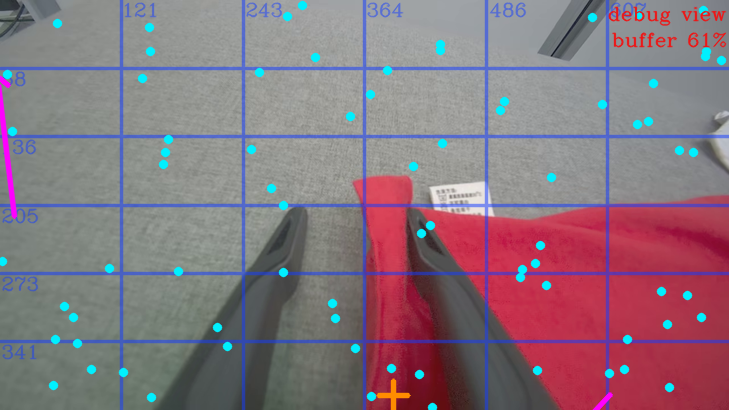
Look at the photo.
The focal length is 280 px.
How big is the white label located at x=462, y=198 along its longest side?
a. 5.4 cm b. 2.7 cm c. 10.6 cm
b. 2.7 cm
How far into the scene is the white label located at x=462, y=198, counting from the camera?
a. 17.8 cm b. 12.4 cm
b. 12.4 cm
